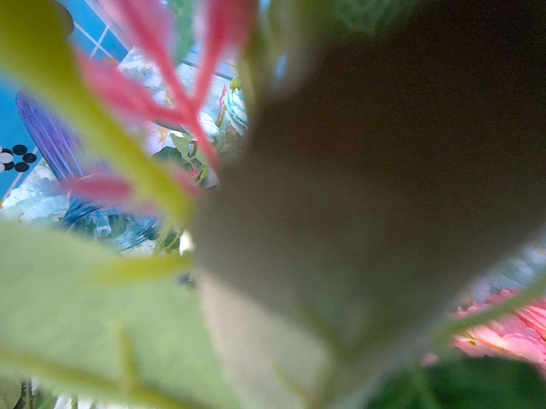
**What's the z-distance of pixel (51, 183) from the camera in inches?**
~14.6 in

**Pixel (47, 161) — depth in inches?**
~15.1 in

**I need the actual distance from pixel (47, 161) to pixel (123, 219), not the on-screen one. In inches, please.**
~6.8 in

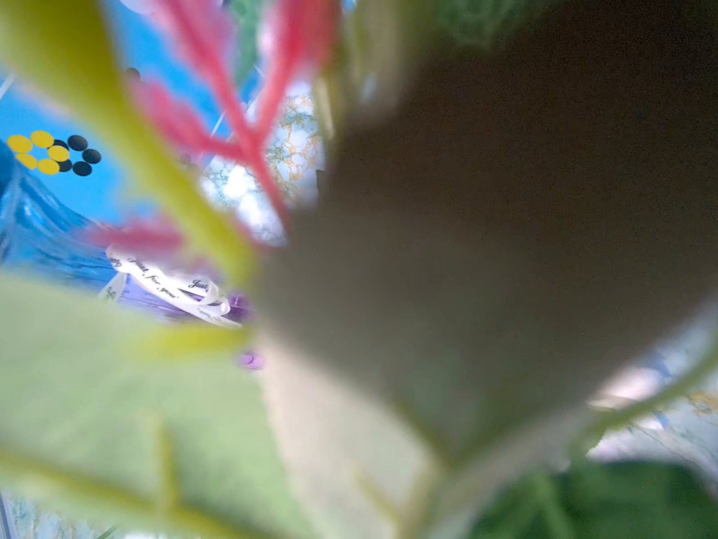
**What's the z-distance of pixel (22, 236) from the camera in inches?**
~15.3 in

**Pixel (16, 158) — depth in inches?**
~13.9 in

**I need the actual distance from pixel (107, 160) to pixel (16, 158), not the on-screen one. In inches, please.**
~3.1 in

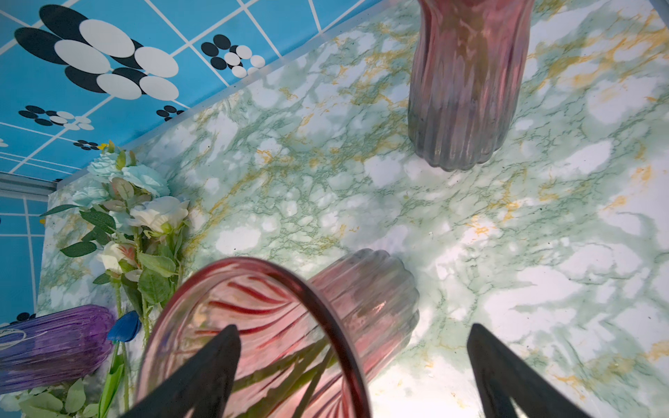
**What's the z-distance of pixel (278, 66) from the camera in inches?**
~15.3 in

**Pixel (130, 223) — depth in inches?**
~13.9 in

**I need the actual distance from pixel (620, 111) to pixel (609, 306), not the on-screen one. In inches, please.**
~7.0 in

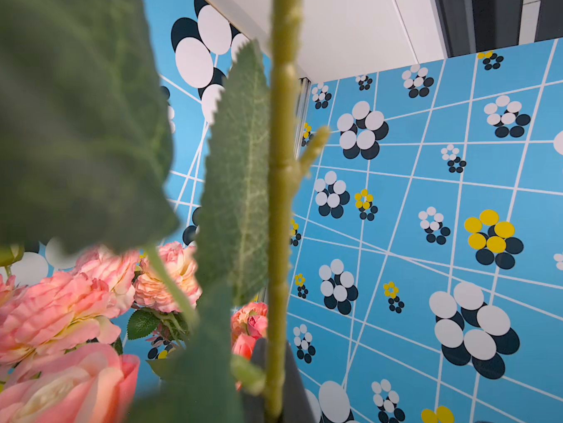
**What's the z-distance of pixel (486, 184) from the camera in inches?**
~22.3 in

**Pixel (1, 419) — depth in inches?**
~4.8 in

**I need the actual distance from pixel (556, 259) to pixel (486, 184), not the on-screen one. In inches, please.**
~6.1 in

